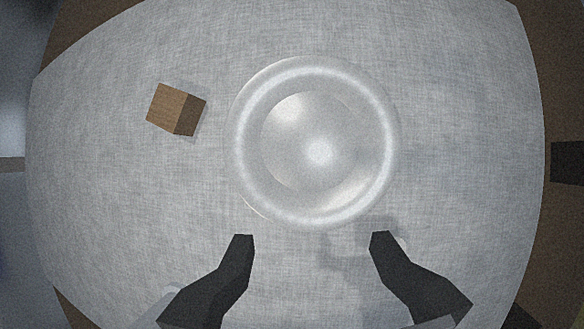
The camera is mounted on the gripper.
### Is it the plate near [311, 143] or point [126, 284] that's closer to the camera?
plate near [311, 143]

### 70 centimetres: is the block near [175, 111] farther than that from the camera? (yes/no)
no

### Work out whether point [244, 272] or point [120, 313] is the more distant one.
point [120, 313]

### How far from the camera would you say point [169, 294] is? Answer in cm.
31.9

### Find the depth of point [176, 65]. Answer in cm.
33.3

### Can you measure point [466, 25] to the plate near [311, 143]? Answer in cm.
37.1

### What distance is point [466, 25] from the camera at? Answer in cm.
25.5

